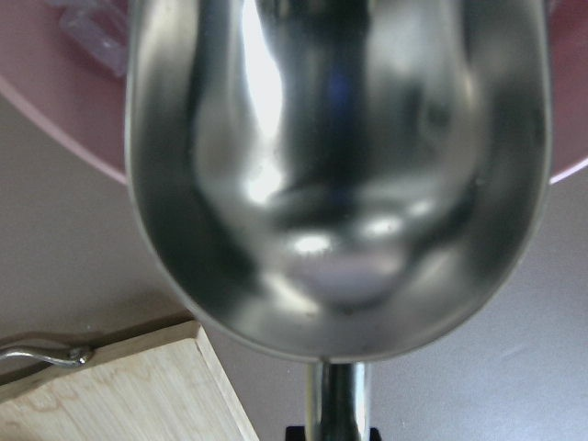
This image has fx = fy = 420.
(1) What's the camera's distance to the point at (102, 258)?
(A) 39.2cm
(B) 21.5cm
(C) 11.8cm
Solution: B
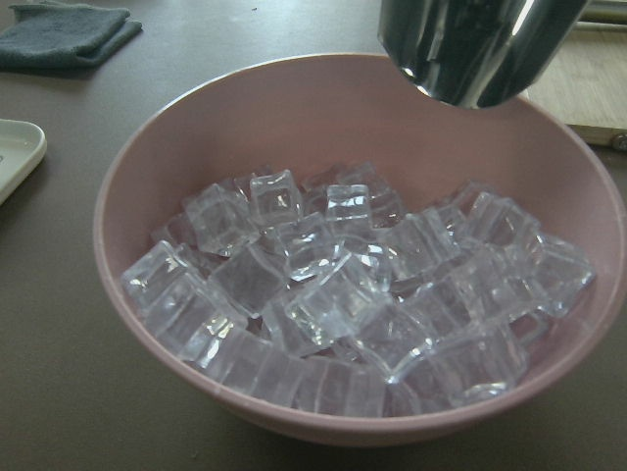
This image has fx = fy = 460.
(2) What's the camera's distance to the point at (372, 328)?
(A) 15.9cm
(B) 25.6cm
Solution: A
